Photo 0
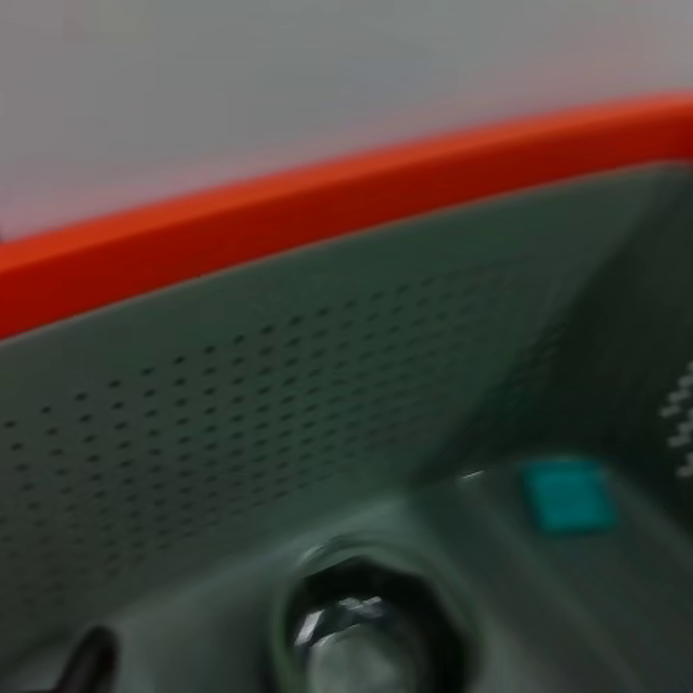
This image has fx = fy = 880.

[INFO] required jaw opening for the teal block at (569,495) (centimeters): 3.9
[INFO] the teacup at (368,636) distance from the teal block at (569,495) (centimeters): 11.9
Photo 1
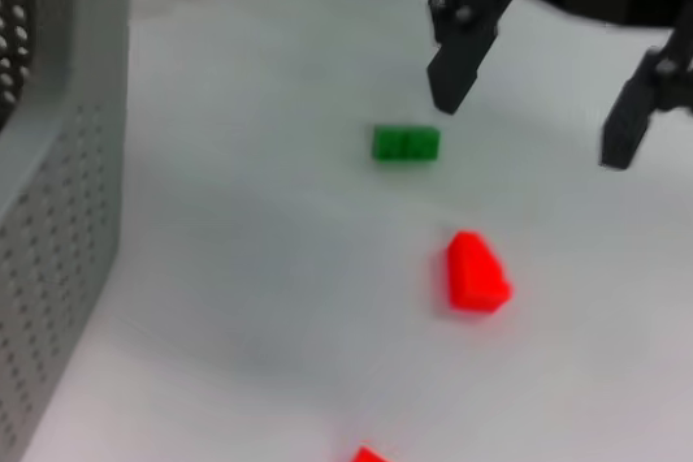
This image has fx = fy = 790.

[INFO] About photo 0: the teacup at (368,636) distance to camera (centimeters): 33.9
